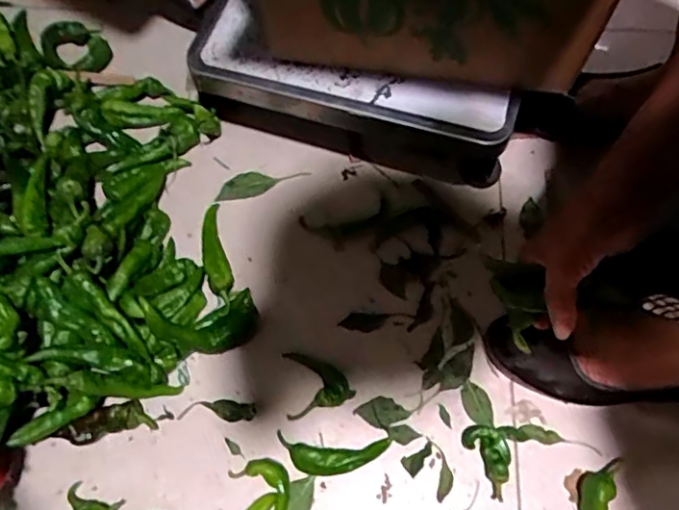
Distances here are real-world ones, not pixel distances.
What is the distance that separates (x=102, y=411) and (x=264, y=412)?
14.3 cm

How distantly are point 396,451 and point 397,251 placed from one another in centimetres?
19.6

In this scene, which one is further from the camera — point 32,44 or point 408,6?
point 32,44

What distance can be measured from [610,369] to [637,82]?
0.30m

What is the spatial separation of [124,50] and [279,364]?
1.432 ft

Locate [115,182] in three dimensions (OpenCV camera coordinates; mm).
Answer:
(-232, -75, 584)

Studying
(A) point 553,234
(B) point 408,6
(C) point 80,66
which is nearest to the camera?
(A) point 553,234

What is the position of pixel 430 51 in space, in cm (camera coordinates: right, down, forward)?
(8.3, -18.5, 51.2)

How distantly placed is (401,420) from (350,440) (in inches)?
1.98

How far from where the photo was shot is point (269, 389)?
1.733 ft

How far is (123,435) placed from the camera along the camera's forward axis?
0.51 metres

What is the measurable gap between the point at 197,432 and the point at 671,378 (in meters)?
0.41

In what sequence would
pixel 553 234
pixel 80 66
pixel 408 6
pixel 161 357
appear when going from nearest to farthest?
pixel 553 234 → pixel 408 6 → pixel 161 357 → pixel 80 66

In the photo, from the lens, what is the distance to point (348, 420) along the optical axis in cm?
51.7

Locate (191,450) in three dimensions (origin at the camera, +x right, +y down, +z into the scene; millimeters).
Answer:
(-134, 177, 509)

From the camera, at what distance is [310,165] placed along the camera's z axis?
62.4 cm

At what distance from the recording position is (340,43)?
529 mm

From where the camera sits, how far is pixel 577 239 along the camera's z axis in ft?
1.36

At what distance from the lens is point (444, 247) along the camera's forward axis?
0.58 metres

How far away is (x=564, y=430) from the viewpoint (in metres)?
0.51

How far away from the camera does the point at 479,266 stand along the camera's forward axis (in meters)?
0.58

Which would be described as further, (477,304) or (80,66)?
(80,66)

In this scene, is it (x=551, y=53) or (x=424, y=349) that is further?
(x=424, y=349)
